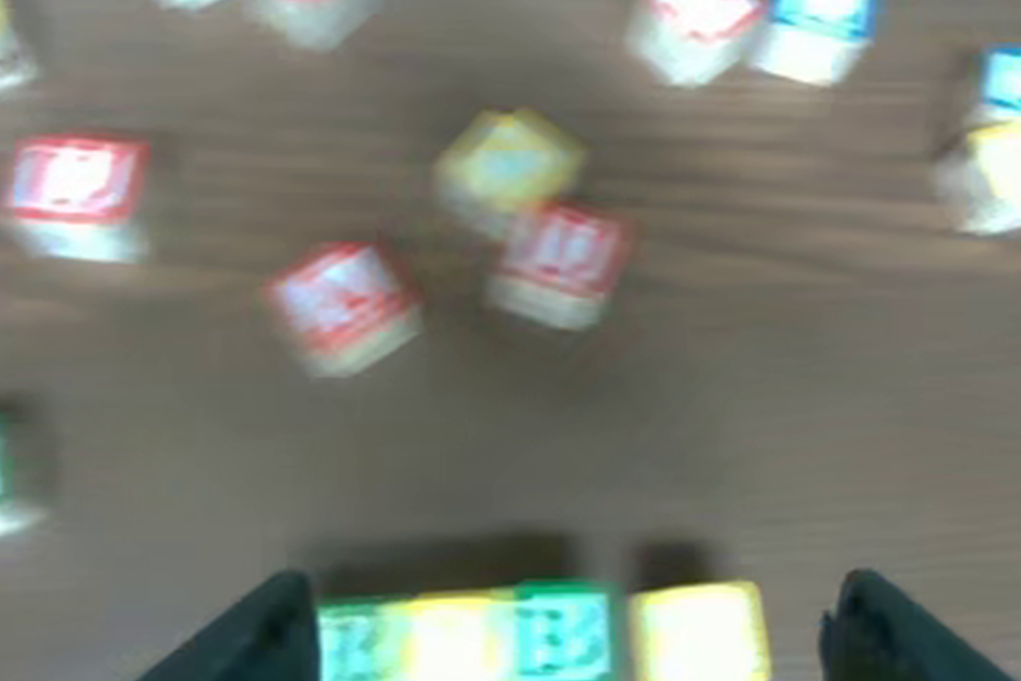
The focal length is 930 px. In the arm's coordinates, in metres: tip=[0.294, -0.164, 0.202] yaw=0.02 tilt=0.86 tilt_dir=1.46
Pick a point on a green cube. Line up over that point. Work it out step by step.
Green cube: pixel (562, 608)
Spot straight below the gripper: (468, 662)
Gap right in the picture ≈ 0.027 m
Gap up in the picture ≈ 0.015 m
Picture right, in the arm's axes = (cos(yaw), sin(yaw)) = (cos(0.02), sin(0.02)) = (1.000, 0.020)
Picture up, in the arm's axes = (-sin(yaw), cos(yaw)) = (-0.020, 1.000)
Move = gap right * picture right + gap up * picture up = 0.027 * (1.000, 0.020) + 0.015 * (-0.020, 1.000) = (0.027, 0.016) m
Goal = tip + move = (0.294, -0.164) + (0.027, 0.016) = (0.321, -0.148) m
Distance to move = sqrt(0.027^2 + 0.016^2) = 0.031 m
Lined up already (within 0.02 m)? 0.031 >= 0.02, so no
